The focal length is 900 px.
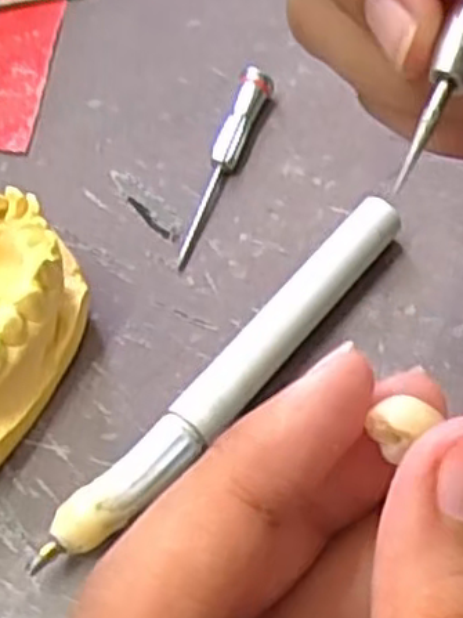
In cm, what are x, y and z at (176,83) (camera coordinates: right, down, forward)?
(-1.5, -6.2, 25.9)

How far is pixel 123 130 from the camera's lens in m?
0.253

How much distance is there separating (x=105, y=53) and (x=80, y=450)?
4.86 inches

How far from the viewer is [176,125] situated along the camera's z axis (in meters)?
0.252

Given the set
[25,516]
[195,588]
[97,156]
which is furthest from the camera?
[97,156]

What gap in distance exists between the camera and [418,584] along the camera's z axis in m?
0.098

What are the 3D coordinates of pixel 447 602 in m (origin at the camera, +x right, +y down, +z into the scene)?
(0.024, 0.032, 0.097)

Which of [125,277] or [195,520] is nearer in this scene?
[195,520]

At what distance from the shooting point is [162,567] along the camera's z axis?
9.9 cm

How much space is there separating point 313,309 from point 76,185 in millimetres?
77

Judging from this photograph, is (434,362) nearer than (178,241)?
Yes

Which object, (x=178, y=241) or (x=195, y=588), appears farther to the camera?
(x=178, y=241)

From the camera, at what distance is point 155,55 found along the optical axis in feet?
0.870

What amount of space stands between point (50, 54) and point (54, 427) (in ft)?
0.385

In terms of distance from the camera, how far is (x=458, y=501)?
0.101 metres

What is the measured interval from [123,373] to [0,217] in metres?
0.044

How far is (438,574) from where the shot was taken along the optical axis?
0.098 metres

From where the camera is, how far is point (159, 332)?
8.60 inches

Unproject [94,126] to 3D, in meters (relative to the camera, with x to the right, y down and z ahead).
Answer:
(-0.037, -0.049, 0.254)

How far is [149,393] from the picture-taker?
8.26 inches

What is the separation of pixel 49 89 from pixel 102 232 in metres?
0.053

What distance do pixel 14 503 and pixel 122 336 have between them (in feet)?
0.151

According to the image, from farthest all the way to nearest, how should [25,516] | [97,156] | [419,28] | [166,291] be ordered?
[97,156]
[166,291]
[25,516]
[419,28]
